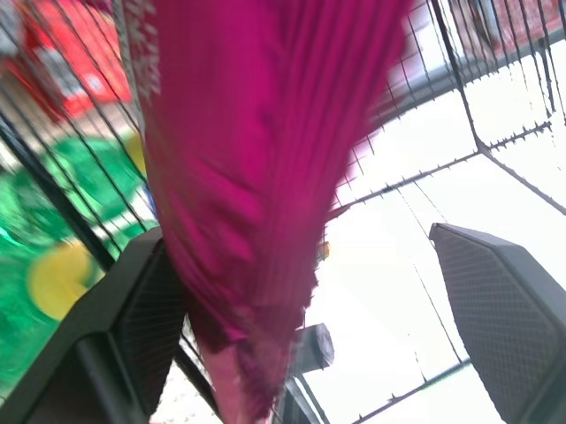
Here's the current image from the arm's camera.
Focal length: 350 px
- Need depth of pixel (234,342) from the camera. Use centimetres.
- approx. 7.3 cm
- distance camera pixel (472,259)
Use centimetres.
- approx. 8.0 cm
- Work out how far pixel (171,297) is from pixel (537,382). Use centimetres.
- approx. 7.1 cm
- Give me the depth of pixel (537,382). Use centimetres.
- approx. 6.1 cm
